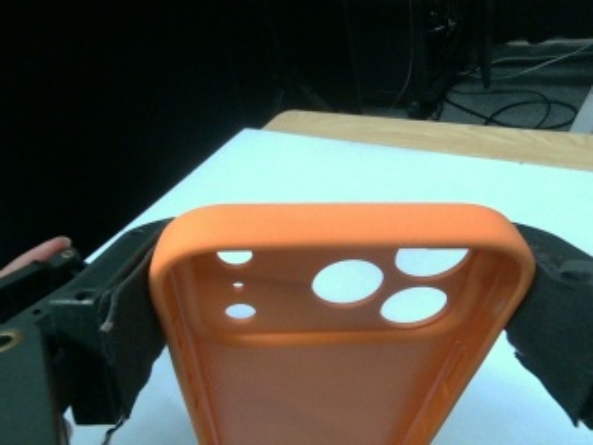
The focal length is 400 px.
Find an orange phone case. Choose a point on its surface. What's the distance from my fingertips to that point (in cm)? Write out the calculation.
Where the fingertips would meet: pixel (323, 245), depth ≈ 11.2 cm
Orange phone case: pixel (310, 366), depth ≈ 9.8 cm
Forward = object depth − fingertip depth = 9.8 − 11.2 = -1.4 cm
Right of the fingertips ≈ -0.4 cm
Down from the fingertips ≈ 2.9 cm
Straight-line distance = √(forward² + right² + down²) = √((-1.4)² + (-0.4)² + 2.9²) = 3.2 cm
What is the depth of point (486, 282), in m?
0.084
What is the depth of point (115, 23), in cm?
96.6
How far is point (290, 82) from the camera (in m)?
1.546
